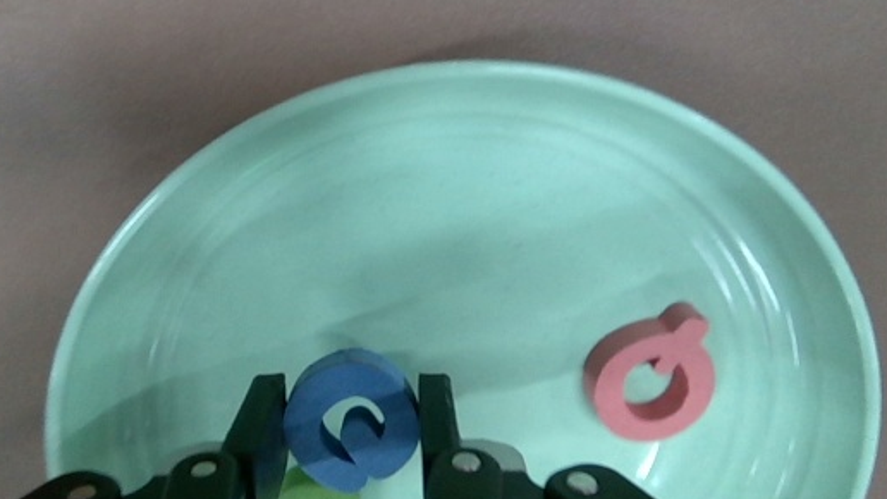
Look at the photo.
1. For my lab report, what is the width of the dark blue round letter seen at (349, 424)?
3.0 cm
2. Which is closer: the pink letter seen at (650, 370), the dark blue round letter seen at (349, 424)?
The dark blue round letter
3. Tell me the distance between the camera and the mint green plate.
16.6 cm
